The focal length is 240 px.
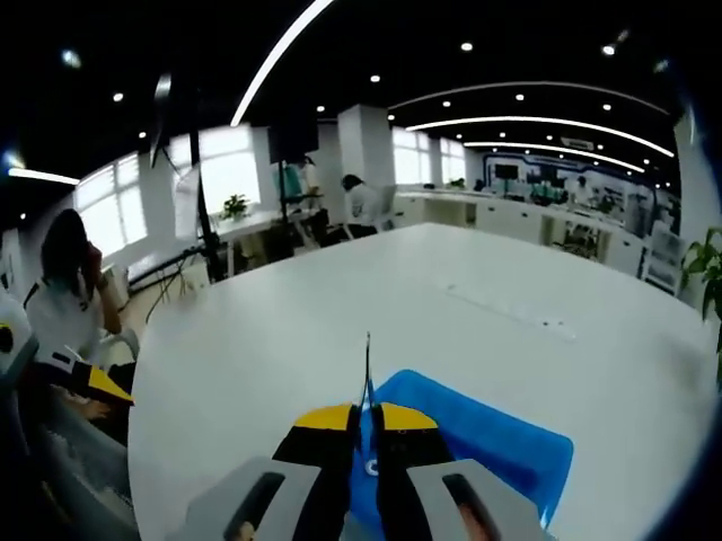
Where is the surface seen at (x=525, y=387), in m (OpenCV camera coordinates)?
(0.184, 0.110, 0.210)

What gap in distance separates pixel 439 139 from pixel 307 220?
5026 millimetres

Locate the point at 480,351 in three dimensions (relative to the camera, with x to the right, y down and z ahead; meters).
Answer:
(0.153, 0.080, 0.280)

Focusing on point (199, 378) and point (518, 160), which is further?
point (518, 160)

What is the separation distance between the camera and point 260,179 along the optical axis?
3.692 metres

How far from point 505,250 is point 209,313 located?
82.6 cm

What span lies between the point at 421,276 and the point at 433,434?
45.7 cm

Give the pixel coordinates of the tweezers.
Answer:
[368, 363]

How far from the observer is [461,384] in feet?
0.768

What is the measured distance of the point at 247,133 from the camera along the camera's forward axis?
322.1cm

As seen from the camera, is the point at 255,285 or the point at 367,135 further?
the point at 367,135

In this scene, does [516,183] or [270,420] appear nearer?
[270,420]

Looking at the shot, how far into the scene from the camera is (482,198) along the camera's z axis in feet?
7.689

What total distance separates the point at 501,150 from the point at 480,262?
6519 millimetres

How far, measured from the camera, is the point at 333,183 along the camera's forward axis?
436.0cm

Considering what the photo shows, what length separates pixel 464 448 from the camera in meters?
0.160

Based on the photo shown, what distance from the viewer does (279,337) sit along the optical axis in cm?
34.4

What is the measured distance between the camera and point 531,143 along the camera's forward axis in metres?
3.828
